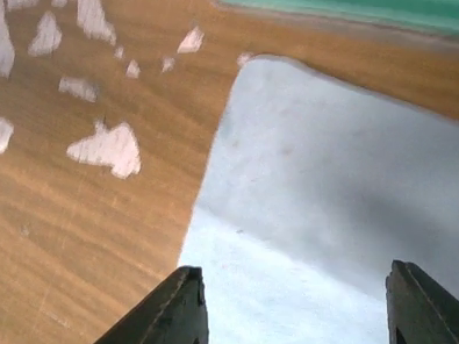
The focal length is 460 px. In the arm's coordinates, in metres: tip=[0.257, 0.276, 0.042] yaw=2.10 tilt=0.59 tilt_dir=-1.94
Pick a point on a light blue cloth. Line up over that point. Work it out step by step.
Light blue cloth: pixel (335, 179)
Going straight down, the gripper lands at: (347, 248)
Error right in the image ~ -0.004 m
Error up in the image ~ 0.020 m
Image right, in the arm's axes = (cos(yaw), sin(yaw)) = (cos(2.10), sin(2.10)) = (-0.505, 0.863)
Image up, in the arm's axes = (-sin(yaw), cos(yaw)) = (-0.863, -0.505)
Move = error right * image right + error up * image up = -0.004 * (-0.505, 0.863) + 0.020 * (-0.863, -0.505) = (-0.015, -0.014) m
Goal = tip + move = (0.257, 0.276) + (-0.015, -0.014) = (0.242, 0.262) m
Length of the move = sqrt((-0.015)**2 + (-0.014)**2) = 0.021 m
Already lined up (within 0.02 m)? 0.021 >= 0.02, so no
